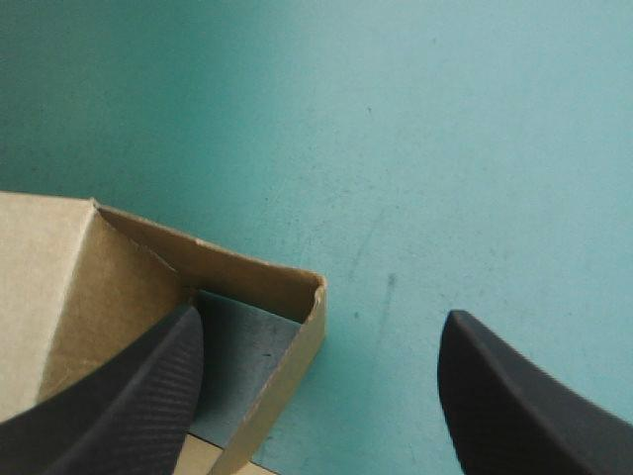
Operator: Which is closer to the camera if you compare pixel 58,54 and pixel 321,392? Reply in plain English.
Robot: Pixel 321,392 sits closer.
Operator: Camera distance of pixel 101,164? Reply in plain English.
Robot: 41.3 centimetres, roughly.
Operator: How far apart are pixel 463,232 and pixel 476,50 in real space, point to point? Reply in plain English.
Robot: My estimate is 16.5 centimetres.
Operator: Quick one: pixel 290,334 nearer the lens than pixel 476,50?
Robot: Yes.
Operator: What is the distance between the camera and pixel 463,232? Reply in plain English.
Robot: Maybe 38.8 centimetres.
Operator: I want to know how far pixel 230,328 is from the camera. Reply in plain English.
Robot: The camera is 37.5 centimetres from pixel 230,328.
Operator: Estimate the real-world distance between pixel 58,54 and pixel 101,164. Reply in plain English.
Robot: Close to 11.5 centimetres.
